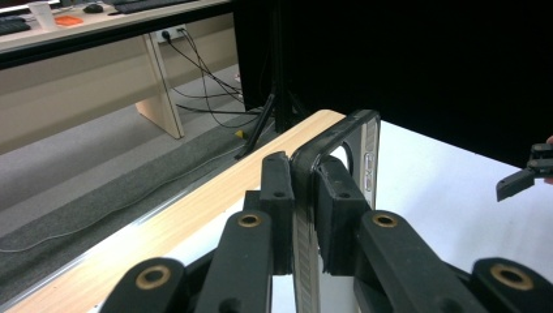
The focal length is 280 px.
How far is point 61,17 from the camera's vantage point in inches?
51.40

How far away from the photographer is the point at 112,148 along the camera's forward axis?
179.4 centimetres

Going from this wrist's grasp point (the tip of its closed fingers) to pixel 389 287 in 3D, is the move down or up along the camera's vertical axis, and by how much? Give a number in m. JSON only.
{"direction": "down", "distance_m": 0.018}

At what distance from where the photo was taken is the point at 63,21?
4.092ft

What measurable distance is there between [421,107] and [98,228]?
1.507 m

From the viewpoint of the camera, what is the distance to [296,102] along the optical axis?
1592 mm

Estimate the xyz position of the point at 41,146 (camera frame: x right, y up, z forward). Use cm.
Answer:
(-154.7, 6.7, 184.7)

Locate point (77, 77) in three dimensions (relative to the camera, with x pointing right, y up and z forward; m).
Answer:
(-0.925, 0.370, 1.308)

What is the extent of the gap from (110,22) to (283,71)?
806mm

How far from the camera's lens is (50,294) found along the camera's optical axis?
0.386 meters

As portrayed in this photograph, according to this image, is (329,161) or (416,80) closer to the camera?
(329,161)

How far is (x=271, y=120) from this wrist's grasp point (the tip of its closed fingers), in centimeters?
171.0

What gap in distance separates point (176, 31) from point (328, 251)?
5.451ft

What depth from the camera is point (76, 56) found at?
1266mm

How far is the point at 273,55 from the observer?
146.9 cm

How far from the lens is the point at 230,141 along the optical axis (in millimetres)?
1772

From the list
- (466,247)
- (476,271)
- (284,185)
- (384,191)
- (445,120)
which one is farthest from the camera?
(445,120)

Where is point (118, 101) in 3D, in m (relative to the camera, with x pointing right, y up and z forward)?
(-0.835, 0.295, 1.488)

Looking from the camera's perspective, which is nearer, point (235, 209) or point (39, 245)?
point (235, 209)

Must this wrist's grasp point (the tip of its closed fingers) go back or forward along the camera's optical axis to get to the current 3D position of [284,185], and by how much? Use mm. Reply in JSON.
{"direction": "back", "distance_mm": 28}

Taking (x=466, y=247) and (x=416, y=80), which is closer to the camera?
(x=466, y=247)

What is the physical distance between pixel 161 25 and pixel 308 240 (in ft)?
3.787

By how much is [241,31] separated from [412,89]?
0.842 meters

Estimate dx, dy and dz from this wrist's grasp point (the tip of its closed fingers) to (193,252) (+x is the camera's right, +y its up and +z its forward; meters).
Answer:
(-0.125, -0.126, 0.282)

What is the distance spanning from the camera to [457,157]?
20.39 inches

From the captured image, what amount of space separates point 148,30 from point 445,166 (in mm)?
1029

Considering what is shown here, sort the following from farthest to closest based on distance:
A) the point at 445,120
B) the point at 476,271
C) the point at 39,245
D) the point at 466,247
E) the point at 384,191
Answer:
the point at 39,245 > the point at 445,120 > the point at 384,191 > the point at 466,247 > the point at 476,271
